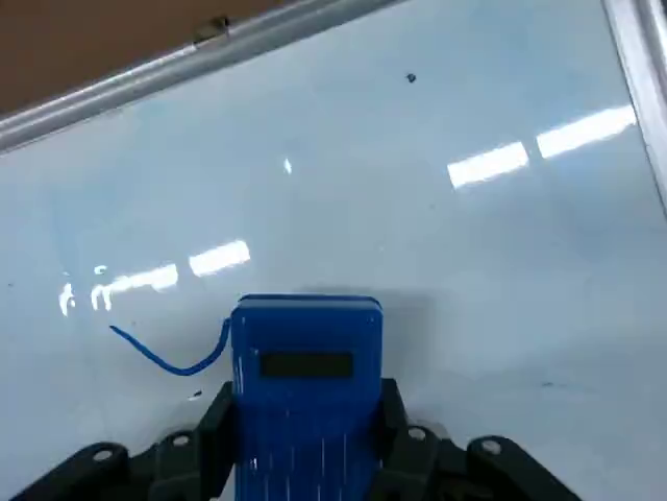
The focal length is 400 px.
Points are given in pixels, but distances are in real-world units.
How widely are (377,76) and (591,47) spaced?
0.275ft

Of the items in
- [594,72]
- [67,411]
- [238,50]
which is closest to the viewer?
[594,72]

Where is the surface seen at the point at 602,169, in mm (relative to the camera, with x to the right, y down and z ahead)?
(106, -33, 158)

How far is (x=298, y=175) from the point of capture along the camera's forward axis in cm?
18.0

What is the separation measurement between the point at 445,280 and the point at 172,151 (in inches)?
5.46

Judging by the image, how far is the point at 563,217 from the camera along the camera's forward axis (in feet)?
0.527

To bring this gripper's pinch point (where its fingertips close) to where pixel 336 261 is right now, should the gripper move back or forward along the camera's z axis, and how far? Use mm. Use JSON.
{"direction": "forward", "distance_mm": 22}

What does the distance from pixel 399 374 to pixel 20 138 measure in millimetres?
221

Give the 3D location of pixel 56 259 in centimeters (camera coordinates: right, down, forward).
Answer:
(-14.1, 0.4, 20.3)

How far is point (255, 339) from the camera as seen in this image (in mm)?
130

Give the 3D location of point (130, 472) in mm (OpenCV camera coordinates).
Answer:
(-52, 56, 101)

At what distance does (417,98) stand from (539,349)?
0.378 feet

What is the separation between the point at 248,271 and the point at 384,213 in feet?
0.219

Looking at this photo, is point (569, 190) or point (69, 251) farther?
point (69, 251)

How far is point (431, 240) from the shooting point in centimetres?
17.0

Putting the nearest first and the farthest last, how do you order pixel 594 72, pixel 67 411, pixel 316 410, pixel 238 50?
pixel 316 410 → pixel 594 72 → pixel 238 50 → pixel 67 411

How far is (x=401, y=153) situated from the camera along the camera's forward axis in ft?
0.564

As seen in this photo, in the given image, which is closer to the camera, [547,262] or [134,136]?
[547,262]

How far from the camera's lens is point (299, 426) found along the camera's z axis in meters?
0.132

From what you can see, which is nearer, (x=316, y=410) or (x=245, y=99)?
(x=316, y=410)

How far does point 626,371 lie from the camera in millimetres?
158

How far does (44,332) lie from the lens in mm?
205

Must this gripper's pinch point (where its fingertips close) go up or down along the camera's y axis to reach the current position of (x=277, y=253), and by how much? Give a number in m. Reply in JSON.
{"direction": "up", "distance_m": 0.054}

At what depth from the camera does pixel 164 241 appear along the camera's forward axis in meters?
0.192

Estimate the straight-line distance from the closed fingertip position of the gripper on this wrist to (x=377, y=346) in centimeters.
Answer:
4.1

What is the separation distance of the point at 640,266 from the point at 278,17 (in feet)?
0.594

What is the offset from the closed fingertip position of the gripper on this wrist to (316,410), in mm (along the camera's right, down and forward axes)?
(2, -3, -24)
